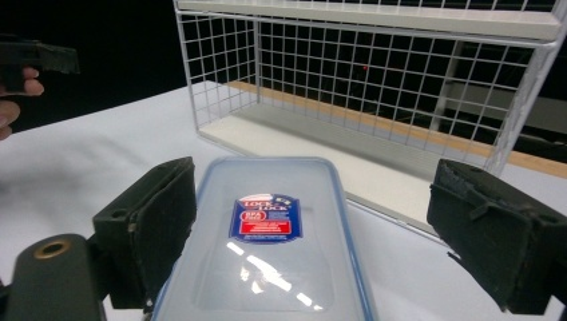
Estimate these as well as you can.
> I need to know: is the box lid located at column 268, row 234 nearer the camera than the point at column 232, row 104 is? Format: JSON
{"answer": true}
